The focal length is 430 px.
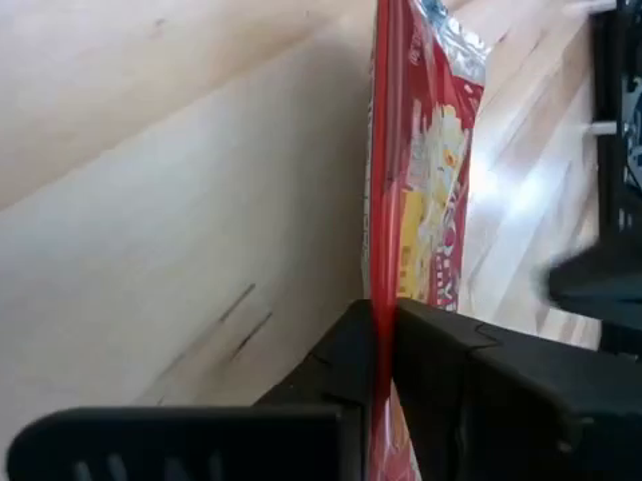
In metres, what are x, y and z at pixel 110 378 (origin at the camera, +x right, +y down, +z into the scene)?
(-0.035, 0.023, 0.072)

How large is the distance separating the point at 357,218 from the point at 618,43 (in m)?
0.35

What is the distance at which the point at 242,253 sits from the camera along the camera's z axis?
0.293ft

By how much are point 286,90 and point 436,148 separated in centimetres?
4.3

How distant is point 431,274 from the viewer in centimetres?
11.7

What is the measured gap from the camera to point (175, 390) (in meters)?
0.08

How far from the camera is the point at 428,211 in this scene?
0.11 m

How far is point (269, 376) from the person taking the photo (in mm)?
100

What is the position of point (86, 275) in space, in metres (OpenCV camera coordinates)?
(-0.036, 0.005, 0.067)

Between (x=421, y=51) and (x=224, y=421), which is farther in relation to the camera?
(x=421, y=51)

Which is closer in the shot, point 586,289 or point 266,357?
point 266,357

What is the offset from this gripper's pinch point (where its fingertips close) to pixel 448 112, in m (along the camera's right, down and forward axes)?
(0.020, -0.055, 0.009)

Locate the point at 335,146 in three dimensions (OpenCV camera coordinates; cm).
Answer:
(0.4, -2.3, 10.6)

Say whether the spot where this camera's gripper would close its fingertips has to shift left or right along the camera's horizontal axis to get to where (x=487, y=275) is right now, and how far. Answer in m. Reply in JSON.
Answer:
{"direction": "right", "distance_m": 0.063}

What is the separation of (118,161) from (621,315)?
0.15 metres

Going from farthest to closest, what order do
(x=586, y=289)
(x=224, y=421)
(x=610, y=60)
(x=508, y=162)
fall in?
(x=610, y=60) > (x=508, y=162) > (x=586, y=289) > (x=224, y=421)

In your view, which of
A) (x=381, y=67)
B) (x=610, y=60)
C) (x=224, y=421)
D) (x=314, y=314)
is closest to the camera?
(x=224, y=421)

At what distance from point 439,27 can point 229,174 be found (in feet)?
0.23

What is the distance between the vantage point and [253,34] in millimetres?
84

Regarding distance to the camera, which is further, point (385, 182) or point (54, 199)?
point (385, 182)

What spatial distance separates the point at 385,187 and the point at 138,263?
0.05 metres

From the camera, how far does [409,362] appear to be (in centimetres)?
6.8

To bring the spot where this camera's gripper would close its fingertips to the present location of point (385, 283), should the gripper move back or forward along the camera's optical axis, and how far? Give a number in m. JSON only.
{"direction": "back", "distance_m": 0.020}

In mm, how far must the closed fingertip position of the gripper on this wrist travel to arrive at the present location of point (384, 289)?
23

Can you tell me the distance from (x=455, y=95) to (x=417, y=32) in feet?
0.10

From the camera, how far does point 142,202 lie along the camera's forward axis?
0.07m

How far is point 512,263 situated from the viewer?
225 mm
